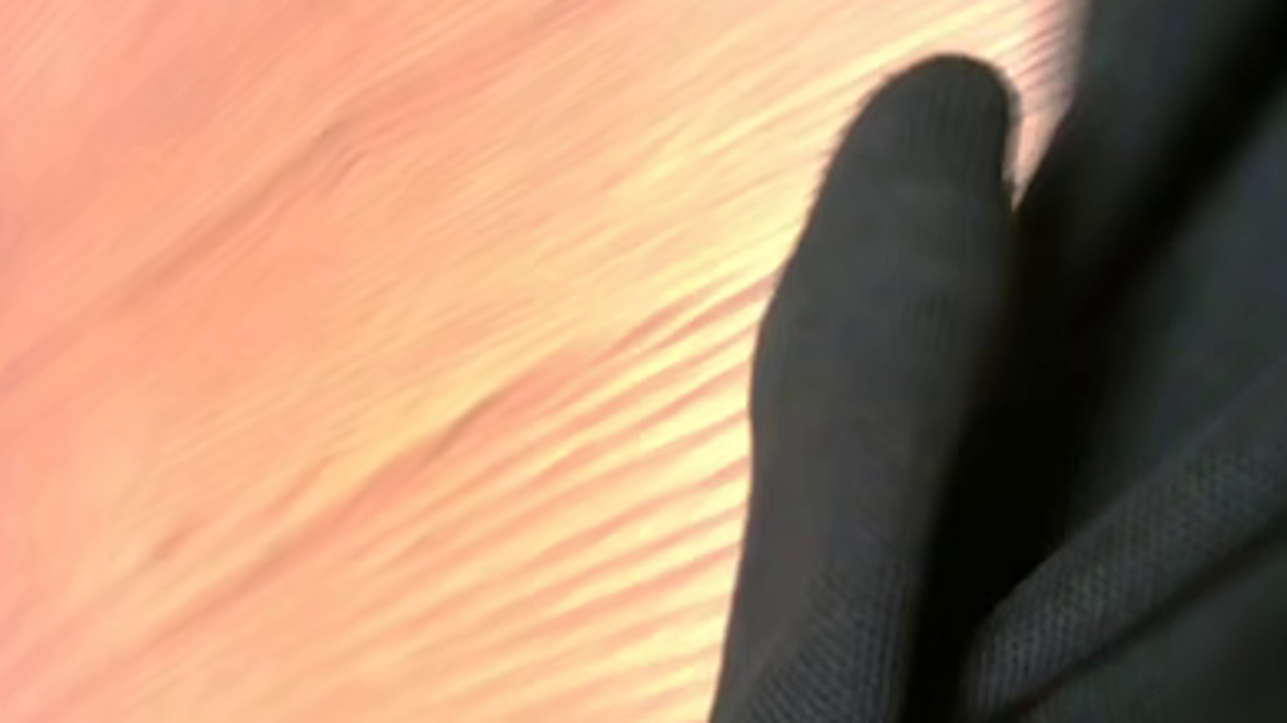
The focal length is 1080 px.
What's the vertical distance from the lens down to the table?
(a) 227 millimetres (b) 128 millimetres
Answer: (a)
